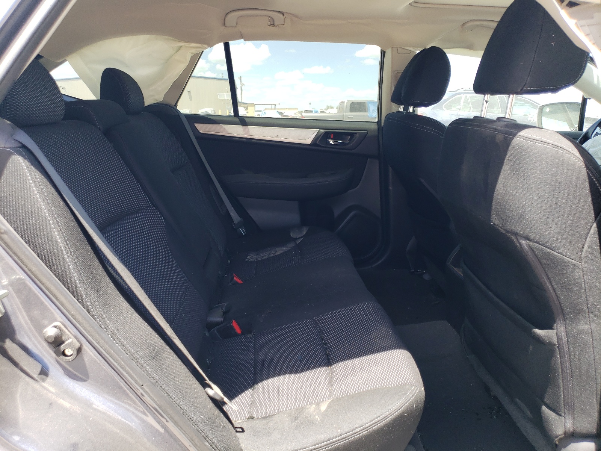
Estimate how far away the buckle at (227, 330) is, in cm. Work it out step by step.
Edge pixels: (209, 335), (238, 324)
Physical size ~ 8.8 cm
Apparent size = sqrt((238 - 209)**2 + (335 - 324)**2) = 31 px
Focal length ~ 450 px
Depth = focal length * physical size / apparent size = 450 * 8.8 / 31 = 127.7 cm
